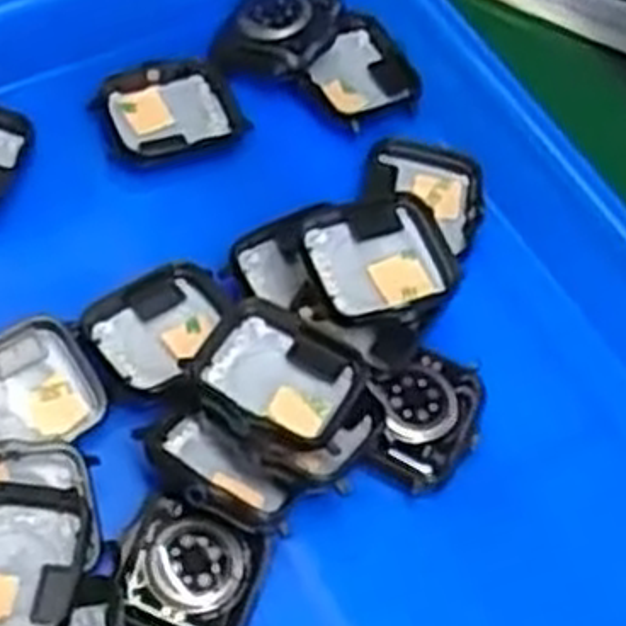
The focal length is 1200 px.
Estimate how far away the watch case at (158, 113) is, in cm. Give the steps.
Opposite edges: (106, 134), (227, 88)
True size: about 4.3 cm
Size in pixels = sqrt((227 - 106)^2 + (134 - 88)^2) = 129 px
Distance from the camera = focal length * true size / size in pixels = 1200 * 4.3 / 129 = 40.0 cm
